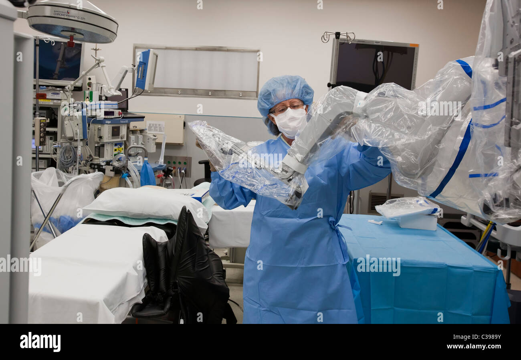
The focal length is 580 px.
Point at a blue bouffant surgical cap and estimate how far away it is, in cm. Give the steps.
Position in the image: (281, 95)
Endpoints: (259, 112), (304, 79)
Span in pixels = √((304 − 259)² + (112 − 79)²) = 56 px
Physical span ≈ 21.6 cm
Depth = focal length × physical span / span in pixels = 580 × 21.6 / 56 = 223.7 cm
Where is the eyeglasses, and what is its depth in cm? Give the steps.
Position in the image: (285, 108)
Endpoints: (270, 113), (303, 103)
Span in pixels = √((303 − 270)² + (113 − 103)²) = 34 px
Physical span ≈ 13.4 cm
Depth = focal length × physical span / span in pixels = 580 × 13.4 / 34 = 228.6 cm
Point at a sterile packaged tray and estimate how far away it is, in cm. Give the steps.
Position in the image: (406, 207)
Endpoints: (375, 209), (438, 205)
Span in pixels = √((438 − 375)² + (209 − 205)²) = 63 px
Physical span ≈ 32.0 cm
Depth = focal length × physical span / span in pixels = 580 × 32.0 / 63 = 294.6 cm
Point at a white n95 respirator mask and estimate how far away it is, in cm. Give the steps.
Position in the image: (291, 122)
Endpoints: (279, 128), (305, 113)
Span in pixels = √((305 − 279)² + (128 − 113)²) = 30 px
Physical span ≈ 11.3 cm
Depth = focal length × physical span / span in pixels = 580 × 11.3 / 30 = 218.5 cm
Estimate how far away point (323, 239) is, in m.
2.086
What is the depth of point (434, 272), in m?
2.418
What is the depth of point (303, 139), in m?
1.790
